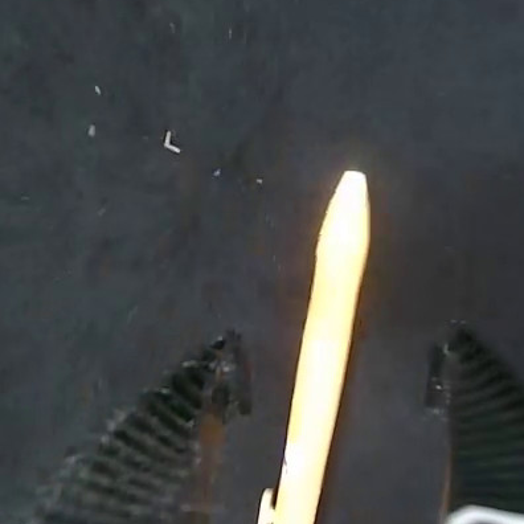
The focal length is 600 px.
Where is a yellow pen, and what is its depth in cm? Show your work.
Pixel: (334, 263)
Edge pixels: (296, 381), (341, 390)
Span in pixels = √((341 − 296)² + (390 − 381)²) = 46 px
Physical span ≈ 1.1 cm
Distance = focal length × physical span / span in pixels = 600 × 1.1 / 46 = 14.3 cm
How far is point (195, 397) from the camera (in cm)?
10.7
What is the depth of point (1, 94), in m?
0.128
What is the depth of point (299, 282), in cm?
14.4
